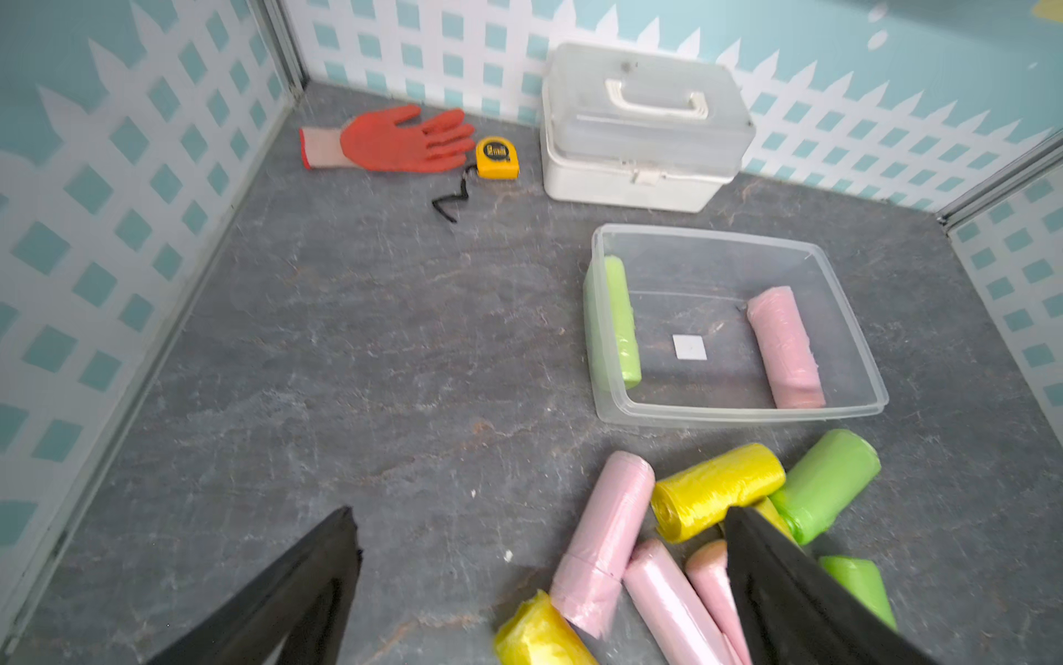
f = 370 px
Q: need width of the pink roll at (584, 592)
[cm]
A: Around 4.9 cm.
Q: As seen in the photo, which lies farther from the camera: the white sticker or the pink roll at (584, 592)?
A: The white sticker.
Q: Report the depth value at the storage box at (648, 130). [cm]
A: Around 44.5 cm.
